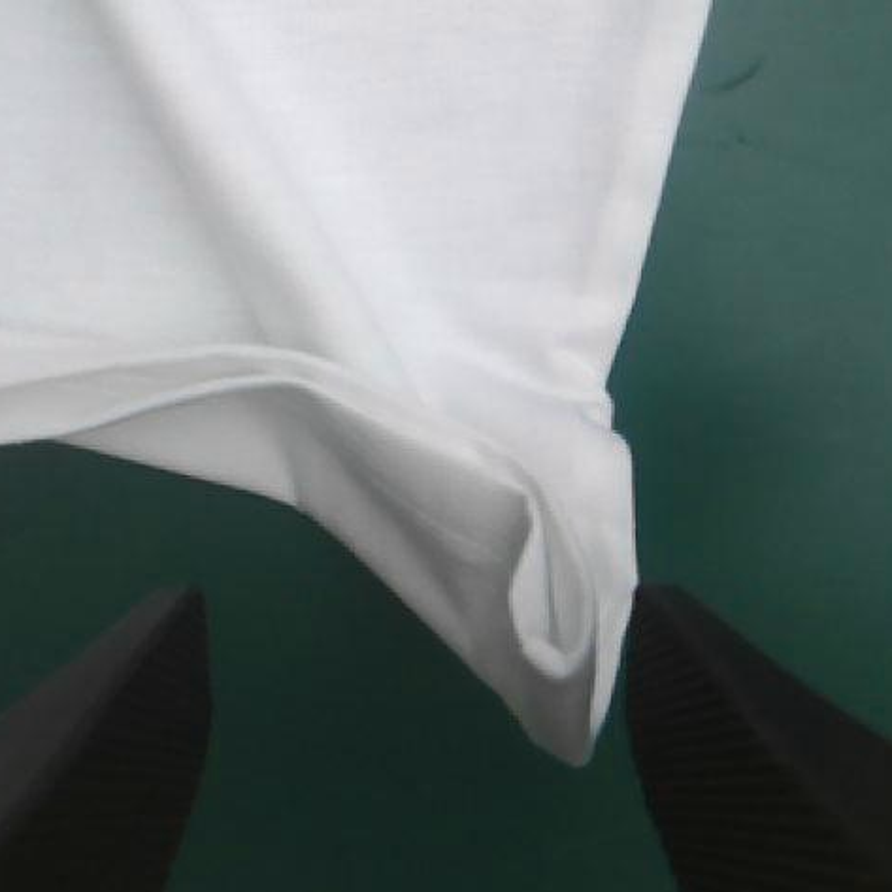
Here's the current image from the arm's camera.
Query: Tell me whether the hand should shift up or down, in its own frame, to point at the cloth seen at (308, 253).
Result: Move up.
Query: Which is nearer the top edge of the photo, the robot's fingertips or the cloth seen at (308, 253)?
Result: The cloth seen at (308, 253) is nearer the top of the photo than the robot's fingertips.
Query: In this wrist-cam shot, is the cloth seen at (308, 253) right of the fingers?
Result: No.
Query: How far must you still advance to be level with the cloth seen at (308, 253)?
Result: About 0.07 metres, forward only.
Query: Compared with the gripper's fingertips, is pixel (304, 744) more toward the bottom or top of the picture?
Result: Pixel (304, 744) is nearer the bottom of the picture than the gripper's fingertips.
